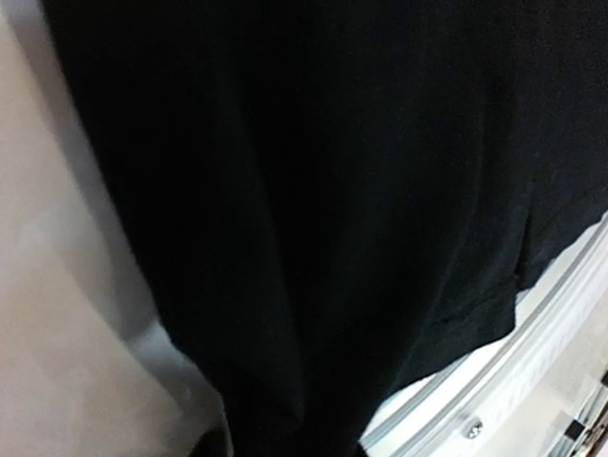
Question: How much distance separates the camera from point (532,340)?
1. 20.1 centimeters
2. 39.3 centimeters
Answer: 1.

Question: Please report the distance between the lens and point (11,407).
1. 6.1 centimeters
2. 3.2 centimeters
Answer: 1.

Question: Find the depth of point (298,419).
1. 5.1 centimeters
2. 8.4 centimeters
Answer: 2.

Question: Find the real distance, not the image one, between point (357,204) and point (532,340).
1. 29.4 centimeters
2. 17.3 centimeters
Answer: 2.

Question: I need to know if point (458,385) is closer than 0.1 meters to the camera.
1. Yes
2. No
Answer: 2.

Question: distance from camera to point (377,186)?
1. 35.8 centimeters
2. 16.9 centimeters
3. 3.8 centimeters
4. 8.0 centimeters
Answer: 4.

